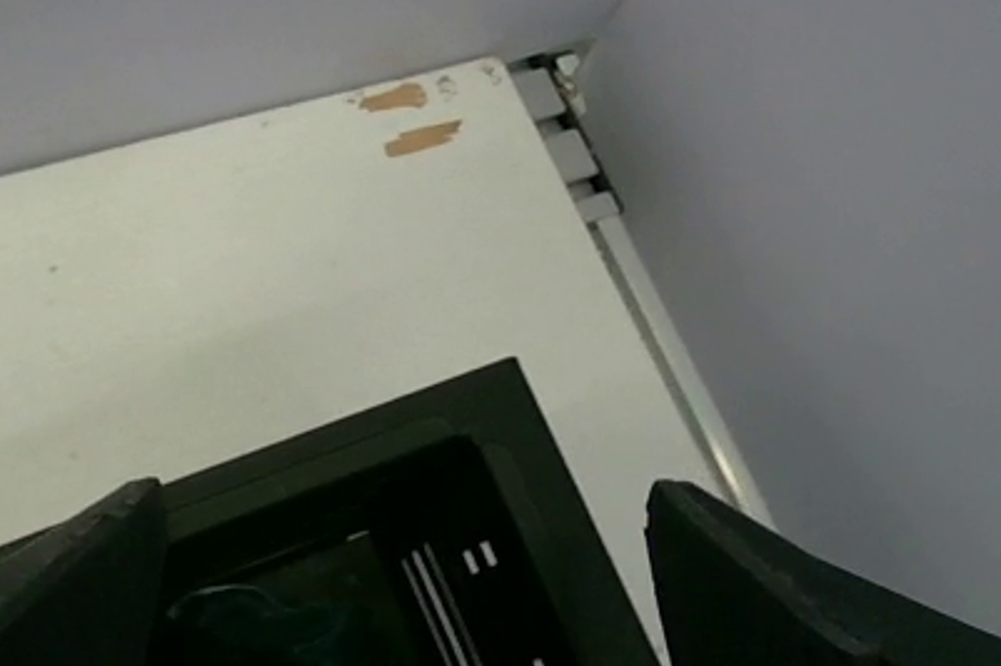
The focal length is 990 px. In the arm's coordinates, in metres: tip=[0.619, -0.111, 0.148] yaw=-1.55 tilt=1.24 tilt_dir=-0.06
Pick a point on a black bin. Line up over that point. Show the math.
Black bin: pixel (567, 547)
Where the gripper would land: (315, 602)
Gap right in the picture ≈ 0.036 m
Gap up in the picture ≈ 0.000 m
Picture right, in the arm's axes = (cos(yaw), sin(yaw)) = (cos(-1.55), sin(-1.55)) = (0.021, -1.000)
Picture up, in the arm's axes = (-sin(yaw), cos(yaw)) = (1.000, 0.021)
Move = gap right × picture right + gap up × picture up = 0.036 × (0.021, -1.000) + 0.000 × (1.000, 0.021) = (0.001, -0.036) m
Target = tip + move = (0.619, -0.111) + (0.001, -0.036) = (0.620, -0.147) m
Length of the move = √(0.001² + (-0.036)²) = 0.036 m
Lined up to begin with (within 0.02 m)? 0.036 ≥ 0.02, so no
